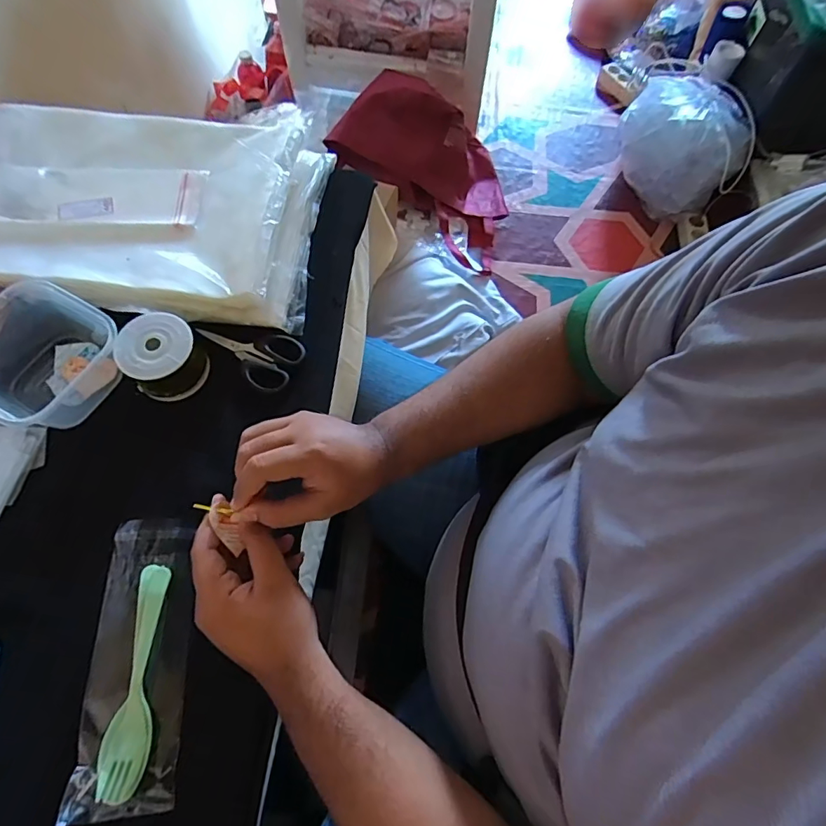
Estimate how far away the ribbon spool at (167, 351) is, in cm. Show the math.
Endpoints: (113, 357), (208, 357)
Real span ≈ 8.9 cm
Span in pixels = 208 - 113 = 95 px
Focal length ≈ 490 px
Distance = focal length × real span / span in pixels = 490 × 8.9 / 95 = 45.9 cm
